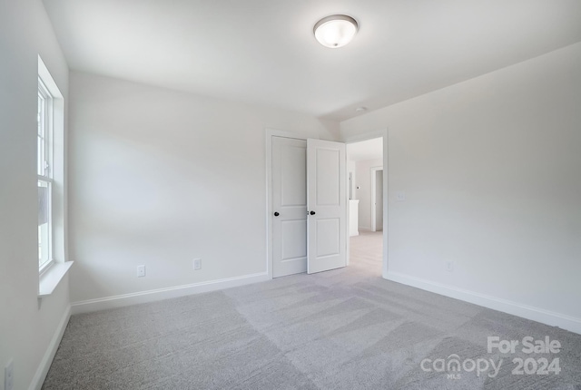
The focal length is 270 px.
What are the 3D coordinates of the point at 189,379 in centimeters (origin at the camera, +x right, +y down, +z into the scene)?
(-64, 117, 172)

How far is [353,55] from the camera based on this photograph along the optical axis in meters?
2.40

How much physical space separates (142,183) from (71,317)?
1.42 m

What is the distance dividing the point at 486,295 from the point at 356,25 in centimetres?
287

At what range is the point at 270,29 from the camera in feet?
6.59

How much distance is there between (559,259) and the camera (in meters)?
2.36

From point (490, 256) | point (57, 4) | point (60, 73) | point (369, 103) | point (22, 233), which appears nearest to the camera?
point (22, 233)

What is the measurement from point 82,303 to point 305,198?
2.94 meters

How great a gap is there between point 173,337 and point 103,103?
2388 mm

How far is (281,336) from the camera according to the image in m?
2.24

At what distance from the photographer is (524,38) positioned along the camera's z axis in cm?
215

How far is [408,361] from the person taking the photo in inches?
74.2

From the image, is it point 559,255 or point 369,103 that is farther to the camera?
point 369,103

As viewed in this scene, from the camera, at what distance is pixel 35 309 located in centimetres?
162

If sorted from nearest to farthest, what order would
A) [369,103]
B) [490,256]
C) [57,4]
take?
[57,4]
[490,256]
[369,103]

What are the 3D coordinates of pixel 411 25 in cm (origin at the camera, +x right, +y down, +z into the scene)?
(88, -123, 197)

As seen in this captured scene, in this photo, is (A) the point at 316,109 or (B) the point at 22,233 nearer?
(B) the point at 22,233

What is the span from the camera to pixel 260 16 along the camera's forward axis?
1.87 meters

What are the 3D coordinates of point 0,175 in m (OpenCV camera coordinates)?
(-1.28, -0.09, 1.20)

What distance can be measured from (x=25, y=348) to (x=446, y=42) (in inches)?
136

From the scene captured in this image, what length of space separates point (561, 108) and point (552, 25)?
0.73 meters

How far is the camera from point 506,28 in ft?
6.59

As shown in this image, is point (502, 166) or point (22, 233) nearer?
point (22, 233)
